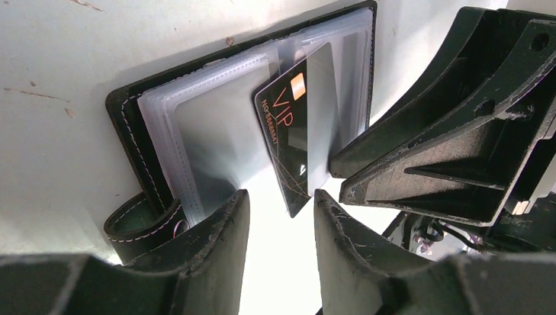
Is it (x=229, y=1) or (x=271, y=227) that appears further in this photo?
(x=271, y=227)

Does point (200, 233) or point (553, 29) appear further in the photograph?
point (553, 29)

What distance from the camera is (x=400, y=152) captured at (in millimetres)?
165

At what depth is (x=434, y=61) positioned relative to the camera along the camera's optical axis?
18.9 cm

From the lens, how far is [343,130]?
198mm

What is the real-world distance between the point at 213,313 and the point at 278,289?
0.164m

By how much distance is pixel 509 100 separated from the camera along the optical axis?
0.460 ft

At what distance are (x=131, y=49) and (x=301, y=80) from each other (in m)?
0.075

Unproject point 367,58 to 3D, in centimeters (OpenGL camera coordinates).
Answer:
(5.3, 5.9, -19.3)

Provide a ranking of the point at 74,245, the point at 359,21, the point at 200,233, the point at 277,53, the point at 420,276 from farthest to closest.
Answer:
the point at 359,21
the point at 277,53
the point at 74,245
the point at 200,233
the point at 420,276

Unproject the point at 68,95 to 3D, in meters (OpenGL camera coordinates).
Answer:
(-0.064, 0.019, -0.100)

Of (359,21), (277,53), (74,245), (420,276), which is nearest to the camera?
(420,276)

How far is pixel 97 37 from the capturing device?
0.101m

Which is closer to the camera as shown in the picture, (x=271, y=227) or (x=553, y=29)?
(x=553, y=29)

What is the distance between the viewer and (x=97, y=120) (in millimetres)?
108

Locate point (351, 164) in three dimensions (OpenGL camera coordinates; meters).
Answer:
(0.044, -0.004, -0.195)

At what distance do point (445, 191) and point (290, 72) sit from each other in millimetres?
109

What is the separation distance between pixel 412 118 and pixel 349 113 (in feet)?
0.119

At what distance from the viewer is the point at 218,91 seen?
0.126 m

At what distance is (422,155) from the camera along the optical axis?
6.48 inches

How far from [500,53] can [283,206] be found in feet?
0.470

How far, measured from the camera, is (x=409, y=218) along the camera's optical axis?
0.388 metres

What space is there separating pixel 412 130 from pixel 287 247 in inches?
4.30
